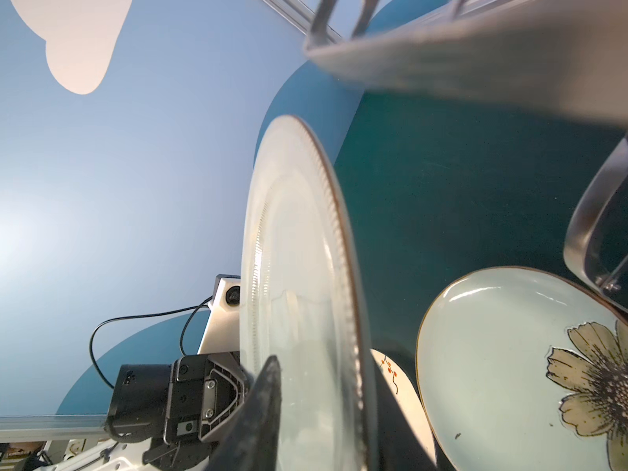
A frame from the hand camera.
(1) What's the camera depth reading for pixel <274, 432>? [millimeters] Number only.
Solution: 76
(2) What is the direct line distance between pixel <530, 282> and pixel <540, 346>? [millimeters] Number only.
Solution: 55
(3) Tell me which of pixel <79, 56> and pixel <540, 346> is more distant from the lens.
Solution: pixel <79, 56>
(4) Is pixel <18, 371> nearer than 350 mm to the camera or not?
Solution: No
(5) How far is pixel <530, 282> from where the picture was taken? [millimeters] Number only.
Solution: 268
